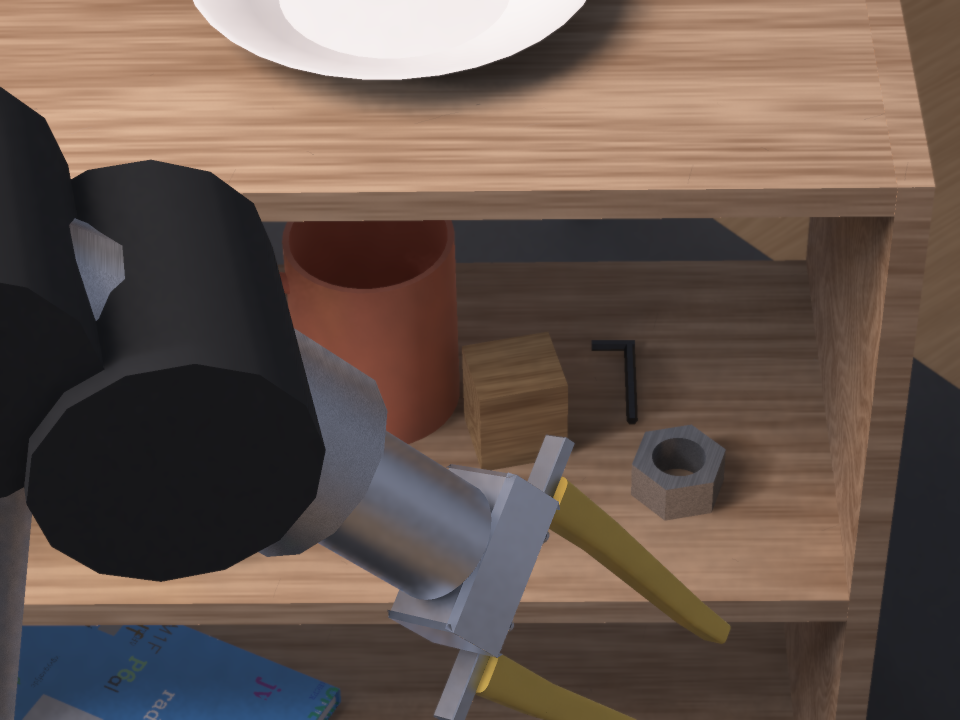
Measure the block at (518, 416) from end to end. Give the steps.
True span: about 5.9 cm
Opposite edges: (505, 339), (526, 463)
Span in pixels = sqrt((526 - 505)^2 + (463 - 339)^2) = 126 px
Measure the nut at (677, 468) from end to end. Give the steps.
True span: about 4.5 cm
Opposite edges: (675, 518), (680, 426)
Span in pixels = sqrt((680 - 675)^2 + (518 - 426)^2) = 92 px
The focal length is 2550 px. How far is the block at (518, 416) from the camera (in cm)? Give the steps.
Distance = focal length * true span / span in pixels = 2550 * 5.9 / 126 = 119.4 cm
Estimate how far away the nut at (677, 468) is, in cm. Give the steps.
Distance = focal length * true span / span in pixels = 2550 * 4.5 / 92 = 124.7 cm
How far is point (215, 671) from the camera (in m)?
1.397
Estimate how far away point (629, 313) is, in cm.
127.1
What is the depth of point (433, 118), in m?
1.006
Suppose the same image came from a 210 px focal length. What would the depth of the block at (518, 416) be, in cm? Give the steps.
Distance = focal length * true span / span in pixels = 210 * 5.9 / 126 = 9.8 cm
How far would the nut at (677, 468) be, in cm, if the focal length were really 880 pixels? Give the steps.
Distance = focal length * true span / span in pixels = 880 * 4.5 / 92 = 43.0 cm
